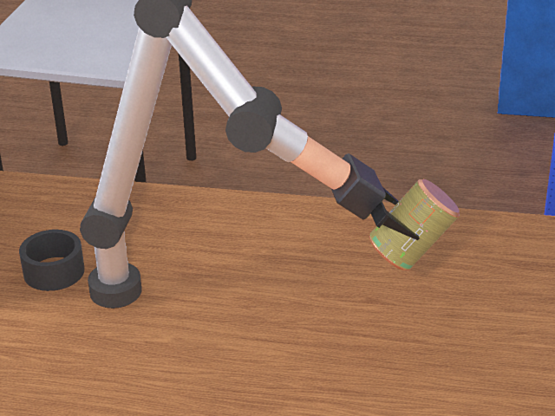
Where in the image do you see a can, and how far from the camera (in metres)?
(421,218), 1.579 metres

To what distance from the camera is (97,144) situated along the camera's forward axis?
333.8 centimetres

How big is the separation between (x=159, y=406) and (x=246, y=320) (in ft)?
0.692

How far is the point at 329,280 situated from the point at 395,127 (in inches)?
63.95

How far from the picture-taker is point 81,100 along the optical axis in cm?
354.5

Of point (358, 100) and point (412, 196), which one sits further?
point (358, 100)

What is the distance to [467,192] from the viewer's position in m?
3.097

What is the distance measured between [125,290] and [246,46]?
216.9 centimetres

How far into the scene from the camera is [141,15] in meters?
1.477

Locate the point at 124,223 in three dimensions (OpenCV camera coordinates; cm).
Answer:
(-22.1, 2.2, 170.3)

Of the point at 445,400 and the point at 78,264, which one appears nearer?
the point at 445,400

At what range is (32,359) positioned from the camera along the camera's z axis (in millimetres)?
1676

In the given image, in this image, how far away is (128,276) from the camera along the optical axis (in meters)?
1.772

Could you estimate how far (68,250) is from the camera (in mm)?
1858

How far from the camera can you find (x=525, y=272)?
71.45 inches

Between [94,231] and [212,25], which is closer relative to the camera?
[94,231]

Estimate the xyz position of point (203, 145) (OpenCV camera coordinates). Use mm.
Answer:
(-208, -177, 3322)

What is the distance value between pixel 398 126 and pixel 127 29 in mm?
888
